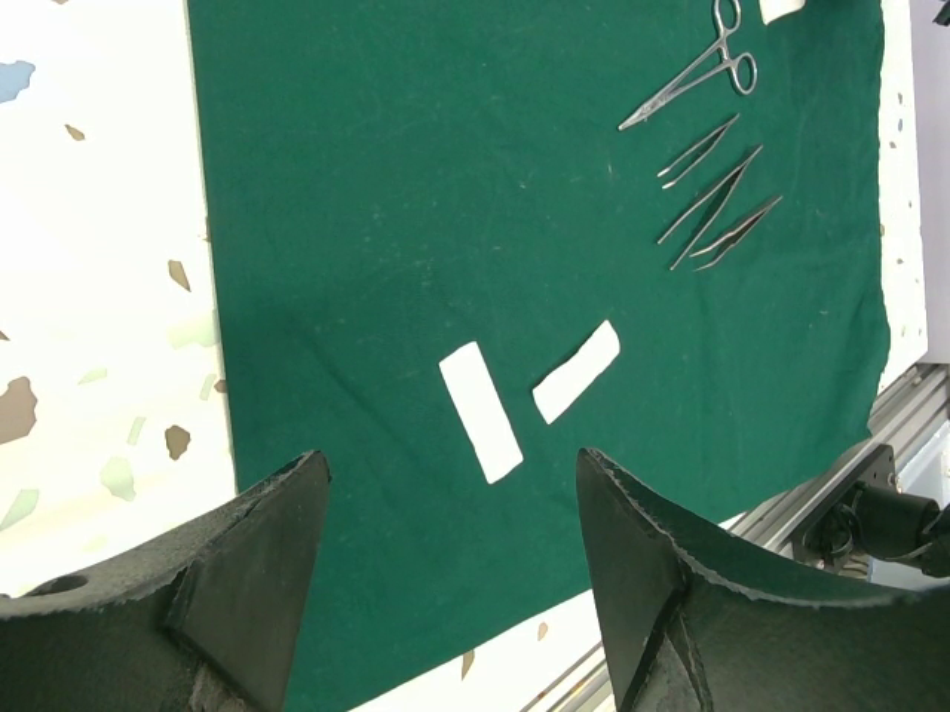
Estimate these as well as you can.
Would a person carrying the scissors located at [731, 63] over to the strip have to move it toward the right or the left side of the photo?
left
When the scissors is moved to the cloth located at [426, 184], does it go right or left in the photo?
left
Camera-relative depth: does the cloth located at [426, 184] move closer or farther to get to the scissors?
farther
